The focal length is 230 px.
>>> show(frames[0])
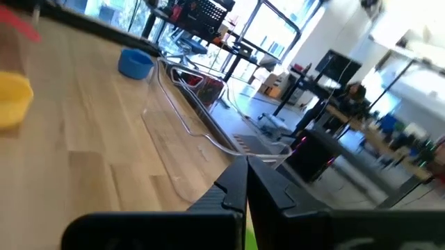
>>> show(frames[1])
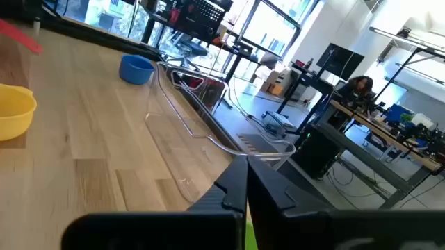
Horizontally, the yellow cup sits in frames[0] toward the left.
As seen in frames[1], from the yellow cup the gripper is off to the right.
